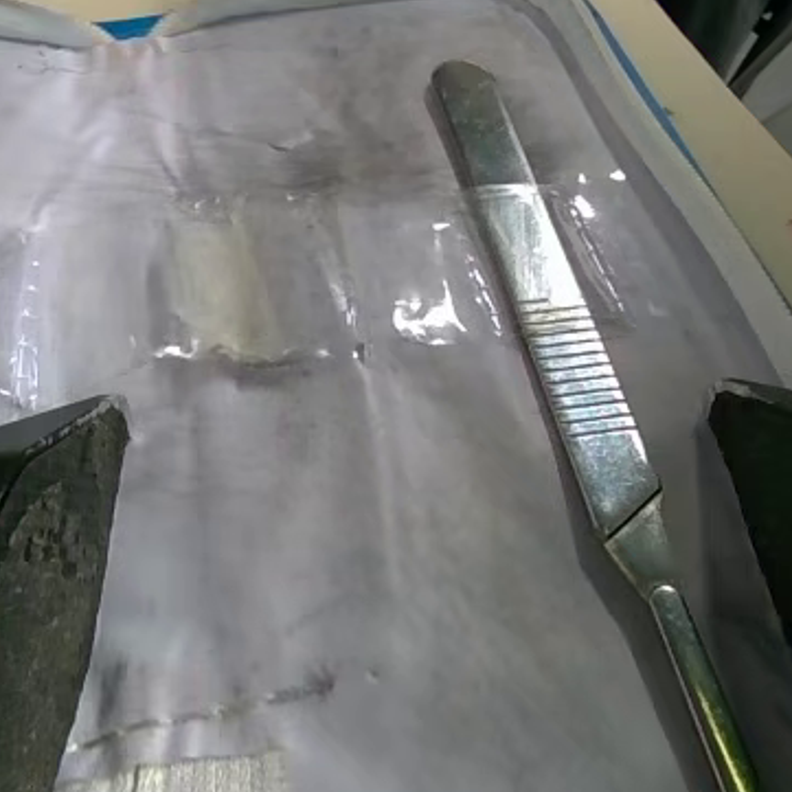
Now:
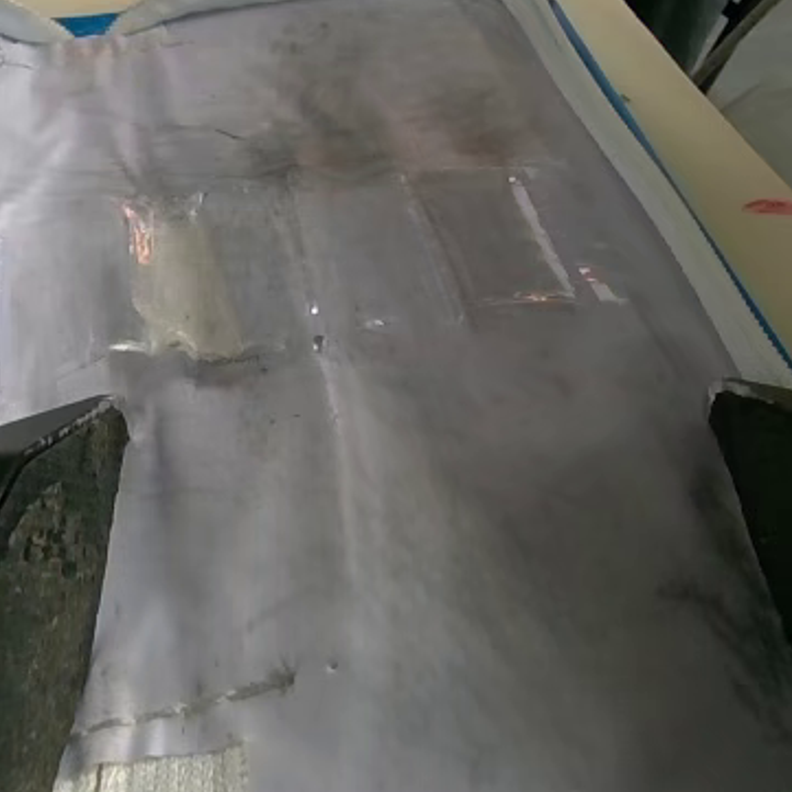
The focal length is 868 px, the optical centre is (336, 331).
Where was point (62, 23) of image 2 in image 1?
[104, 26]
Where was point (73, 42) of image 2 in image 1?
[115, 45]
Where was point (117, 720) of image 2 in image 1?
[154, 721]
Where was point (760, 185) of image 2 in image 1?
out of view
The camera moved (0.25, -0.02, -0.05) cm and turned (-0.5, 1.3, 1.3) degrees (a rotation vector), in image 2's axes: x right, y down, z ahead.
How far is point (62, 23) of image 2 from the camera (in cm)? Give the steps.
Match in image 1: (104, 26)
Lens distortion: small
With the camera's turn undone = (104, 26) rotated by (0.5, -1.3, -1.3) degrees = (75, 21)
Shift in x = 75 - 62 = 13 px
Pixels from centre = 75 - 336 = -261 px
Depth = (focal length × move right - pixels from centre × move ahead) / shift = (868 × 0.25 - (-261) × (-0.05)) / 13 = (217 - 13.05) / 13 = 203.95 / 13 = 15.7 cm
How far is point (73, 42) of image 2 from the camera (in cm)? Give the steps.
Match in image 1: (115, 45)
Lens distortion: small
With the camera's turn undone = (115, 45) rotated by (0.5, -1.3, -1.3) degrees = (87, 40)
Shift in x = 87 - 73 = 14 px
Pixels from centre = 87 - 336 = -249 px
Depth = (focal length × move right - pixels from centre × move ahead) / shift = (868 × 0.25 - (-249) × (-0.05)) / 14 = (217 - 12.45) / 14 = 204.55 / 14 = 14.6 cm
